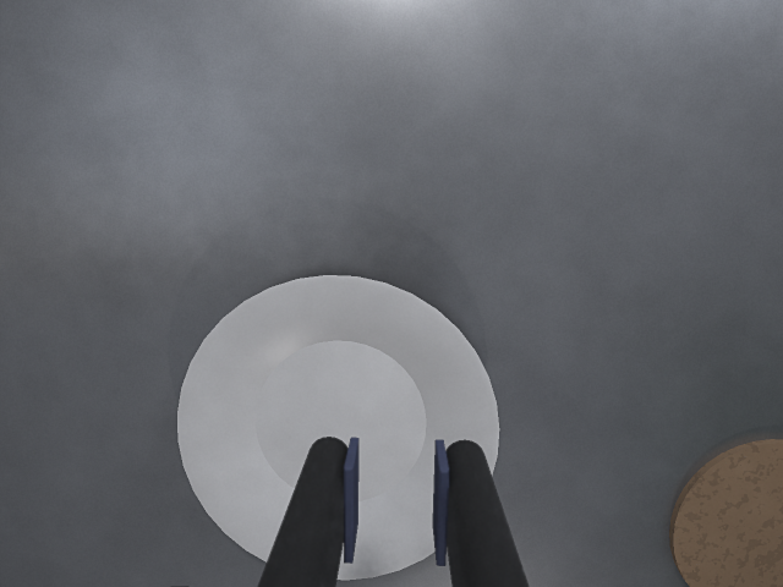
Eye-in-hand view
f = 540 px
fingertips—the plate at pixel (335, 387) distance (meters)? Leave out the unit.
0.115

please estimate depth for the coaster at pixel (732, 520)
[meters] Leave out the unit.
0.255

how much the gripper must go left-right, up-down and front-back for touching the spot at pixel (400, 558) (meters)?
right by 0.001; down by 0.092; forward by 0.099

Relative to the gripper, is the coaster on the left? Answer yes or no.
No

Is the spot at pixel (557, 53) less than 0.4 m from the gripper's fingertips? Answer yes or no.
Yes

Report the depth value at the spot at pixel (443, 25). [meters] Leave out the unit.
0.226

